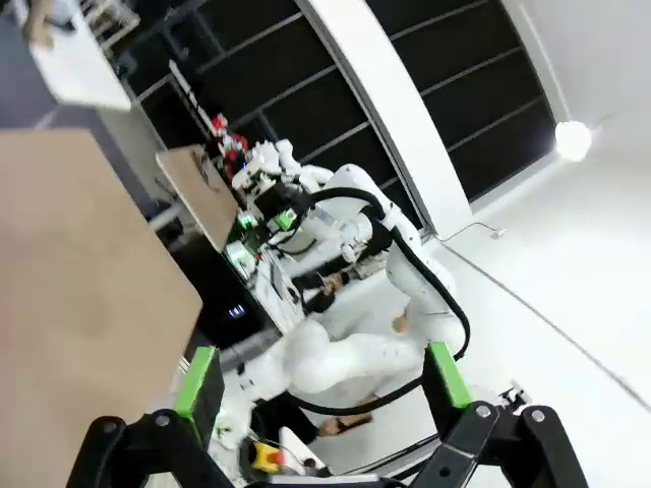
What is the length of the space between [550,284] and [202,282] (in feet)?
10.52

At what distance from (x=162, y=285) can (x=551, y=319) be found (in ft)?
10.63

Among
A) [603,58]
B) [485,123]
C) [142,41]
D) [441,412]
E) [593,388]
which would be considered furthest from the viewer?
[485,123]

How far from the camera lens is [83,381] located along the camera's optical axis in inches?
16.61

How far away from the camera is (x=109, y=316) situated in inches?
22.18

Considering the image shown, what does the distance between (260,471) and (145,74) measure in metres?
5.01

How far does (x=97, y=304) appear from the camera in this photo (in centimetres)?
54.8

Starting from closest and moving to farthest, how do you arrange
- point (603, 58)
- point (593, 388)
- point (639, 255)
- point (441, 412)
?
point (441, 412)
point (593, 388)
point (639, 255)
point (603, 58)

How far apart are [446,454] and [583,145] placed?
3.33 metres

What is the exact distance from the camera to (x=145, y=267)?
0.79m

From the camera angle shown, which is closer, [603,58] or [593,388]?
[593,388]

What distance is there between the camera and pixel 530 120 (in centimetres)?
482.5

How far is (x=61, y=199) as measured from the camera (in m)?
0.58

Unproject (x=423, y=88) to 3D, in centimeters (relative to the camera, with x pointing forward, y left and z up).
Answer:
(447.5, -132.7, 216.5)

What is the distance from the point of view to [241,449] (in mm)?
927

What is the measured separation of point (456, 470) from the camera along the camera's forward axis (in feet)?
0.26

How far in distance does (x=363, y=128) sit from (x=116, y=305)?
15.172 ft

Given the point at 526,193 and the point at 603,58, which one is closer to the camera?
the point at 603,58

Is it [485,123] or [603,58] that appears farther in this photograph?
[485,123]

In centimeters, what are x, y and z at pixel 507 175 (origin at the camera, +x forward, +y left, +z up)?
(504.5, -277.5, 114.8)

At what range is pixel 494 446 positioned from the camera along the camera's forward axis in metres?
0.10

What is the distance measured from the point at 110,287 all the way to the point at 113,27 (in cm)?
459.4

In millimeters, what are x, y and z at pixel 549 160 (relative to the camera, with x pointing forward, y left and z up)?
(5014, -3614, 1457)
